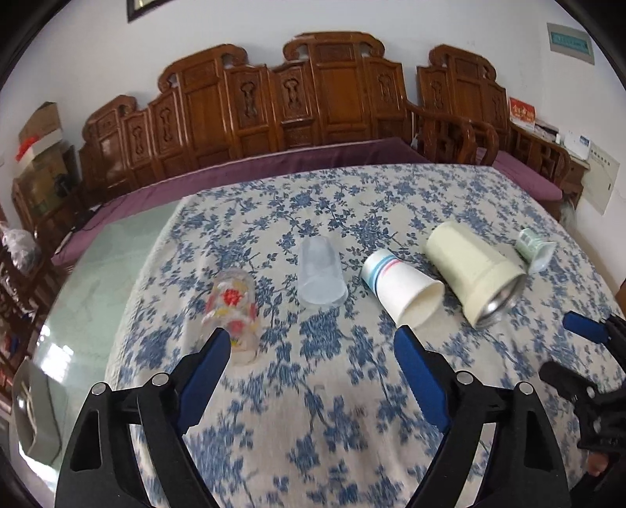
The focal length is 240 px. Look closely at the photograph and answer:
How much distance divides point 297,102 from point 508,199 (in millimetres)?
1026

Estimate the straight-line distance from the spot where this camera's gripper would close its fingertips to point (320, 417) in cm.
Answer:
13.5

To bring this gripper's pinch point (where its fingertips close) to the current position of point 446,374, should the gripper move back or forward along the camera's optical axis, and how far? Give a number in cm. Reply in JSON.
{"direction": "back", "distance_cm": 5.7}

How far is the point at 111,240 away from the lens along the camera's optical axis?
0.508 metres

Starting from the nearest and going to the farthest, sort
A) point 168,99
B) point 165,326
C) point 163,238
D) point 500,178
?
point 165,326
point 163,238
point 500,178
point 168,99

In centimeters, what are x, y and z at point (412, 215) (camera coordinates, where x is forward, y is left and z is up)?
(42.0, -18.9, 9.5)

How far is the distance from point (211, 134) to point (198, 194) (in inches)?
28.27

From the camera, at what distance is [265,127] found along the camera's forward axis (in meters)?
1.054

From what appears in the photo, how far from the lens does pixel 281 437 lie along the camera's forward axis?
0.621 ft

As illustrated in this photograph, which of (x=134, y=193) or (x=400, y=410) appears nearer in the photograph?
(x=400, y=410)

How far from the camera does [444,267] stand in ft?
0.886

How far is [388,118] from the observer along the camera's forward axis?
3.428 ft

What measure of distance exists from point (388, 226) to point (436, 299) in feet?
0.602

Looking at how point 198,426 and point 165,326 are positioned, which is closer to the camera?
point 198,426

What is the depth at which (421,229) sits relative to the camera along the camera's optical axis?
15.34 inches

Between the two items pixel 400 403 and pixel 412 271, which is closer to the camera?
pixel 400 403

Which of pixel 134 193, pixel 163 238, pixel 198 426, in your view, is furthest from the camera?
pixel 134 193

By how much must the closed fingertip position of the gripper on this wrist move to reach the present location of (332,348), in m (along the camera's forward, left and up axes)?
(0.125, -0.022, -0.057)

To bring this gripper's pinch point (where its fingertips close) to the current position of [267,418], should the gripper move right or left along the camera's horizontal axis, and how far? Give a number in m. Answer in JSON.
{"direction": "left", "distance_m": 0.045}

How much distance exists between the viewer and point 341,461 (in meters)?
0.166

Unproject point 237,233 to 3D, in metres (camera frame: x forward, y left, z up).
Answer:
(0.433, 0.140, 0.061)

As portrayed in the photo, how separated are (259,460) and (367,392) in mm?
130

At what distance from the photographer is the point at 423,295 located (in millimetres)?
246

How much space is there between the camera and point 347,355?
0.814ft

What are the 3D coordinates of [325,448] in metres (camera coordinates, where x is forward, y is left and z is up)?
(0.178, -0.012, -0.172)

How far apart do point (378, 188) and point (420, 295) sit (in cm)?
33.2

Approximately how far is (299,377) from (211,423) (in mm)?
112
